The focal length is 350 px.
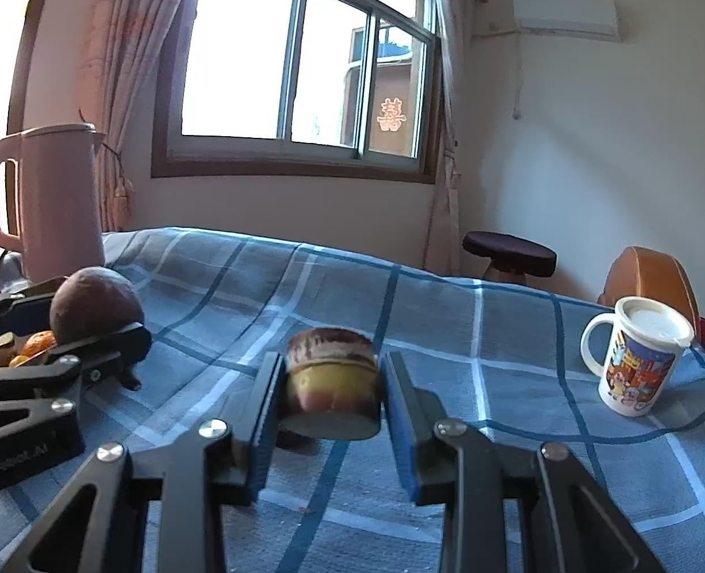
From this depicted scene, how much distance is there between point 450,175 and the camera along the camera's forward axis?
2304 millimetres

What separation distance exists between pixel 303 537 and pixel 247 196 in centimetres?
137.4

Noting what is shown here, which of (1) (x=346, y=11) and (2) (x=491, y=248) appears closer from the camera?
(1) (x=346, y=11)

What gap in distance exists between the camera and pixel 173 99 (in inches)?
38.92

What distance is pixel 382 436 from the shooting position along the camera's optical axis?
23.4cm

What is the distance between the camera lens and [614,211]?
180.0 cm

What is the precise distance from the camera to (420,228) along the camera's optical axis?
2419mm

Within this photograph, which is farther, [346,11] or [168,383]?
[346,11]

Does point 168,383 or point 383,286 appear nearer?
point 168,383

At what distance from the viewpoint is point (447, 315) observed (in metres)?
0.377

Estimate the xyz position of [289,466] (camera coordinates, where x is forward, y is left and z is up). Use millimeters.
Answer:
(198, 39, -115)

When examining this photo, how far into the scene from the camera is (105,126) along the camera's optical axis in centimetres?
77.5

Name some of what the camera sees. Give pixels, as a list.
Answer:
- lidded cartoon mug [637,366]

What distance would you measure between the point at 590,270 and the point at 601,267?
8.1 centimetres

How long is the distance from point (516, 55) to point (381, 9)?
1.117 m

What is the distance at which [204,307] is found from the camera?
0.376 m

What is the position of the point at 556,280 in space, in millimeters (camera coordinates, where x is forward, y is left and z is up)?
(2196, -1464, 30)

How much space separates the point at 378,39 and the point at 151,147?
143.8 cm
